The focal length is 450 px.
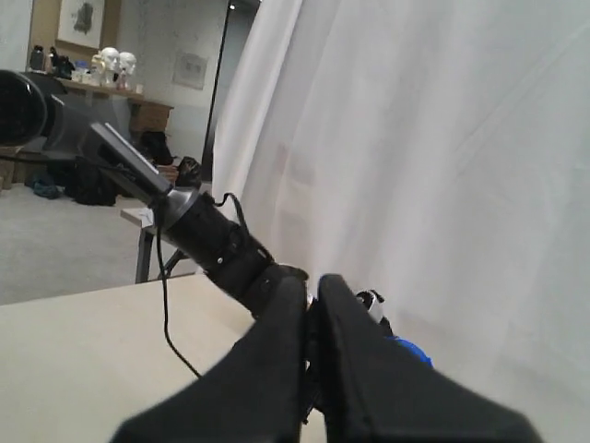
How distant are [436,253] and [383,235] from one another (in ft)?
0.353

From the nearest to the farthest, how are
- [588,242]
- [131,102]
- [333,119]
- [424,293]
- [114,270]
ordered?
[588,242] → [424,293] → [333,119] → [114,270] → [131,102]

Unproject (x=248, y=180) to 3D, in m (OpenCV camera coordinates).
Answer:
(-0.112, -0.057, 1.109)

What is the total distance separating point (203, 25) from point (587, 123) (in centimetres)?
553.9

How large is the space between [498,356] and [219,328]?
0.499m

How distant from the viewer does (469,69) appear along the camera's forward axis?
0.783 meters

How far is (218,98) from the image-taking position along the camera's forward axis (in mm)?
5947

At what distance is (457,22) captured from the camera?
0.798 meters

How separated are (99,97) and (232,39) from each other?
1938 mm

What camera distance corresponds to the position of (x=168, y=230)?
47.2 cm

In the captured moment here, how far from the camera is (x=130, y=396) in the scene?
0.647 metres

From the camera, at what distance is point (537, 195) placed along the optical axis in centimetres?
71.3

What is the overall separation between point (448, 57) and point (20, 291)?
8.161ft

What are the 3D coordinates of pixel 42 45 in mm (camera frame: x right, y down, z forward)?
(-2367, -1489, 4324)

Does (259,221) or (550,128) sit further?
(259,221)

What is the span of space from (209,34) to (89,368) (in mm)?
5563

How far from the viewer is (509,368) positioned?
2.417 ft

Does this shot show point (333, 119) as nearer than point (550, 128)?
No

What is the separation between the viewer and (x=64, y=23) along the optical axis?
4456 millimetres

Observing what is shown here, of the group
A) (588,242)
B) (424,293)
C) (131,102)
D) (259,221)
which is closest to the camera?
(588,242)

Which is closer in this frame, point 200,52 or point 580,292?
point 580,292

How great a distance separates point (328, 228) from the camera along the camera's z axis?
0.964 metres

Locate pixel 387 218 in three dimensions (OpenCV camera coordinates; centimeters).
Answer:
(18.0, 2.8, 87.8)
